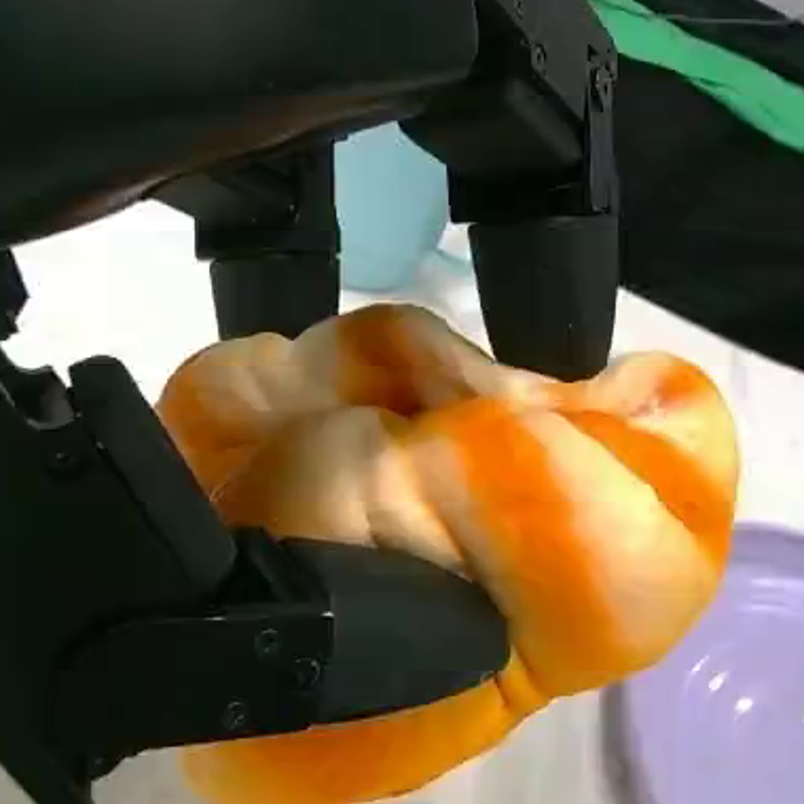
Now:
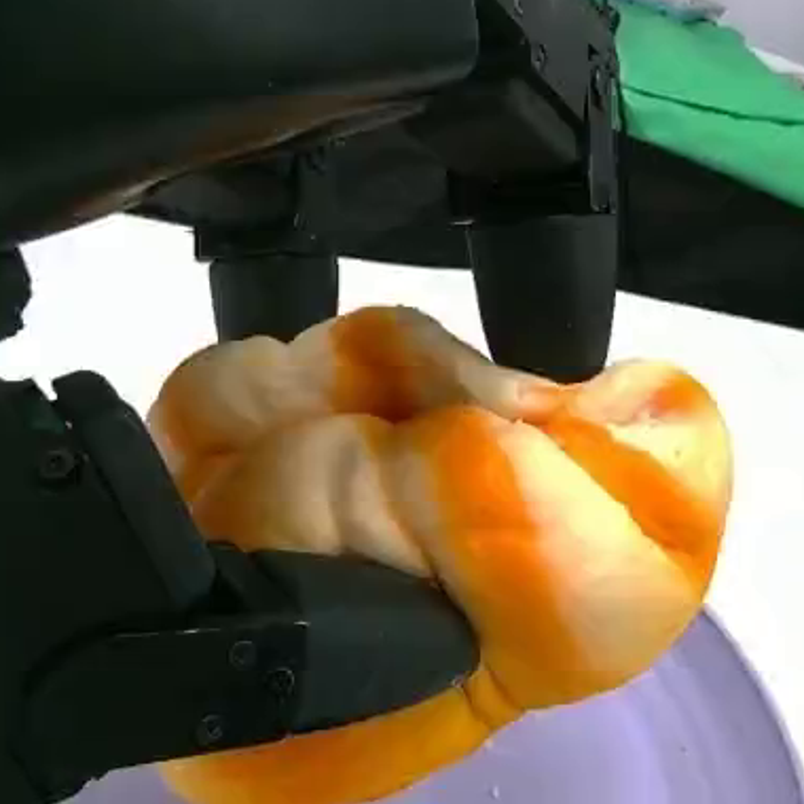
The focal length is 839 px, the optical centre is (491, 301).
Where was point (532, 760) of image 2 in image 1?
out of view
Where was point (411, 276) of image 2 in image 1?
[792, 378]
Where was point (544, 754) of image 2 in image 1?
out of view
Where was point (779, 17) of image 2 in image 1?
out of view
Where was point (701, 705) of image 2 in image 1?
out of view
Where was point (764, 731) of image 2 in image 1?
out of view
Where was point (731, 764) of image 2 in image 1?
out of view
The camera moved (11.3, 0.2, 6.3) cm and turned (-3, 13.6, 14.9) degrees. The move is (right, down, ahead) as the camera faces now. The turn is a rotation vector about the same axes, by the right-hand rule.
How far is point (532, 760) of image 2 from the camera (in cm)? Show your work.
Match in image 1: out of view, so can't triangulate
Depth by eye ≈ 22.5 cm
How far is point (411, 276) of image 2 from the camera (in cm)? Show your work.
Match in image 1: (792, 378)
Lens distortion: small
With the camera's turn undone = (792, 378) rotated by (3, -13.6, -14.9) degrees = (586, 281)
Shift in x = 586 − 411 = 175 px
Pixels from centre = 586 − 491 = 95 px
Depth = (focal length × move right − pixels from centre × move ahead) ÷ shift = (839 × 11.3 − 95 × 6.3) ÷ 175 = (9480.7 − 598.5) ÷ 175 = 8882.2 ÷ 175 = 50.8 cm
